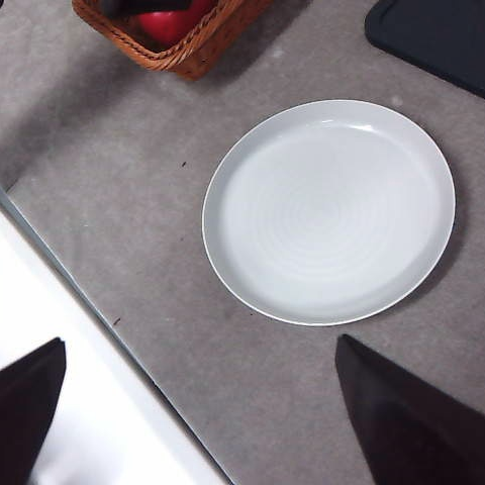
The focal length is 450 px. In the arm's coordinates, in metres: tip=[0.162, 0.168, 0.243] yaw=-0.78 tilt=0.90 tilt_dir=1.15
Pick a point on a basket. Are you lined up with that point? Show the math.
Basket: at (193, 55)
Spot straight below the gripper: (334, 419)
Error right in the image ≈ -0.081 m
Error up in the image ≈ 0.311 m
Image right, in the arm's axes = (cos(yaw), sin(yaw)) = (cos(-0.78), sin(-0.78)) = (0.711, -0.703)
Image up, in the arm's axes = (-sin(yaw), cos(yaw)) = (0.703, 0.711)
Move = error right × image right + error up × image up = -0.081 × (0.711, -0.703) + 0.311 × (0.703, 0.711) = (0.161, 0.278) m
New position = tip + move = (0.162, 0.168) + (0.161, 0.278) = (0.323, 0.446) m
Length of the move = √(0.161² + 0.278²) = 0.321 m
Lined up (within 0.02 m)? 0.321 ≥ 0.02, so no
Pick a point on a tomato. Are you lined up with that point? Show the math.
Tomato: at (169, 22)
Spot straight below the gripper: (334, 419)
Error right in the image ≈ -0.104 m
Error up in the image ≈ 0.354 m
Image right, in the arm's axes = (cos(yaw), sin(yaw)) = (cos(-0.78), sin(-0.78)) = (0.711, -0.703)
Image up, in the arm's axes = (-sin(yaw), cos(yaw)) = (0.703, 0.711)
Move = error right × image right + error up × image up = -0.104 × (0.711, -0.703) + 0.354 × (0.703, 0.711) = (0.175, 0.325) m
New position = tip + move = (0.162, 0.168) + (0.175, 0.325) = (0.337, 0.493) m
Length of the move = √(0.175² + 0.325²) = 0.369 m
Lined up (within 0.02 m)? 0.369 ≥ 0.02, so no
